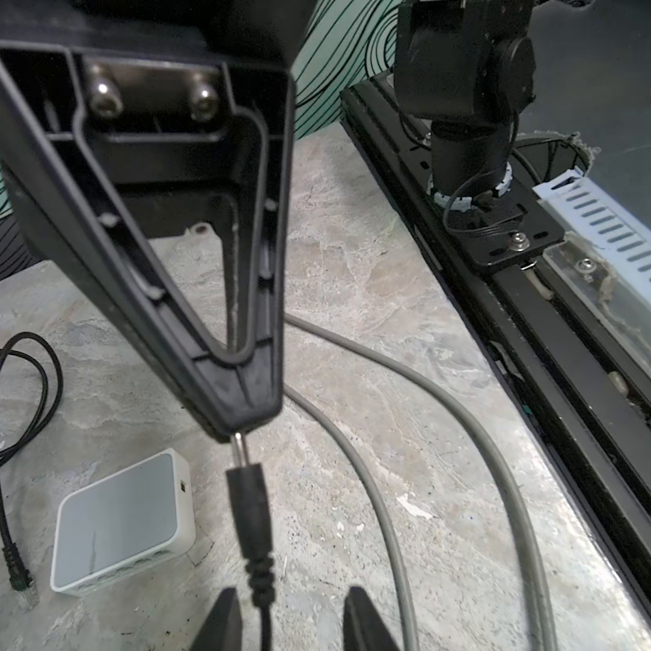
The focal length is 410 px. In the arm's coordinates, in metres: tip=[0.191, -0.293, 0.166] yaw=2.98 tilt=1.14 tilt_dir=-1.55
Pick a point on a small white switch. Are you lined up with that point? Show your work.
Small white switch: at (123, 521)
Going straight down, the gripper lands at: (286, 605)
Offset right in the picture ≈ -0.181 m
Offset up in the picture ≈ 0.079 m
Picture right, in the arm's axes = (cos(yaw), sin(yaw)) = (cos(2.98), sin(2.98)) = (-0.987, 0.161)
Picture up, in the arm's axes = (-sin(yaw), cos(yaw)) = (-0.161, -0.987)
Move = offset right × picture right + offset up × picture up = -0.181 × (-0.987, 0.161) + 0.079 × (-0.161, -0.987) = (0.166, -0.107) m
New position = tip + move = (0.191, -0.293) + (0.166, -0.107) = (0.357, -0.400) m
Distance to move = √(0.166² + (-0.107)²) = 0.197 m
Lined up (within 0.02 m)? 0.197 ≥ 0.02, so no
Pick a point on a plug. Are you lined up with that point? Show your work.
Plug: at (250, 513)
Going straight down, the gripper lands at: (286, 605)
Offset right in the picture ≈ 0.000 m
Offset up in the picture ≈ 0.014 m
Picture right, in the arm's axes = (cos(yaw), sin(yaw)) = (cos(2.98), sin(2.98)) = (-0.987, 0.161)
Picture up, in the arm's axes = (-sin(yaw), cos(yaw)) = (-0.161, -0.987)
Move = offset right × picture right + offset up × picture up = 0.000 × (-0.987, 0.161) + 0.014 × (-0.161, -0.987) = (-0.002, -0.014) m
New position = tip + move = (0.191, -0.293) + (-0.002, -0.014) = (0.189, -0.307) m
Distance to move = √((-0.002)² + (-0.014)²) = 0.014 m
Lined up (within 0.02 m)? 0.014 < 0.02, so yes
